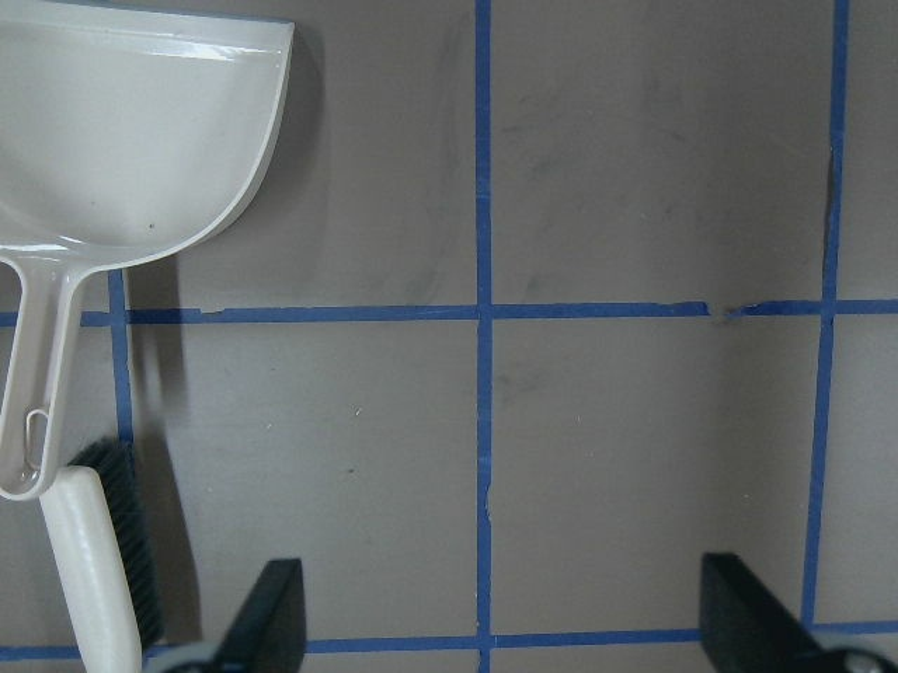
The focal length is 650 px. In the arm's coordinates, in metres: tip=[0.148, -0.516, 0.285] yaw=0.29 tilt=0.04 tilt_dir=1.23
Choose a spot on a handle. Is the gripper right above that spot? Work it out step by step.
Handle: pixel (51, 283)
Where the gripper would land: (460, 396)
Offset right in the image ≈ -0.239 m
Offset up in the image ≈ 0.080 m
Image right, in the arm's axes = (cos(yaw), sin(yaw)) = (cos(0.29), sin(0.29)) = (0.958, 0.286)
Image up, in the arm's axes = (-sin(yaw), cos(yaw)) = (-0.286, 0.958)
Move = offset right × image right + offset up × image up = -0.239 × (0.958, 0.286) + 0.080 × (-0.286, 0.958) = (-0.252, 0.008) m
Target = tip + move = (0.148, -0.516) + (-0.252, 0.008) = (-0.104, -0.508) m
Distance to move = √((-0.252)² + 0.008²) = 0.252 m
Lined up (within 0.02 m)? 0.252 ≥ 0.02, so no
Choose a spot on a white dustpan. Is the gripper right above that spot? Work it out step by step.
White dustpan: pixel (142, 115)
Where the gripper would land: (460, 396)
Offset right in the image ≈ -0.204 m
Offset up in the image ≈ 0.189 m
Image right, in the arm's axes = (cos(yaw), sin(yaw)) = (cos(0.29), sin(0.29)) = (0.958, 0.286)
Image up, in the arm's axes = (-sin(yaw), cos(yaw)) = (-0.286, 0.958)
Move = offset right × image right + offset up × image up = -0.204 × (0.958, 0.286) + 0.189 × (-0.286, 0.958) = (-0.249, 0.123) m
Target = tip + move = (0.148, -0.516) + (-0.249, 0.123) = (-0.101, -0.393) m
Distance to move = √((-0.249)² + 0.123²) = 0.278 m
Lined up (within 0.02 m)? 0.278 ≥ 0.02, so no
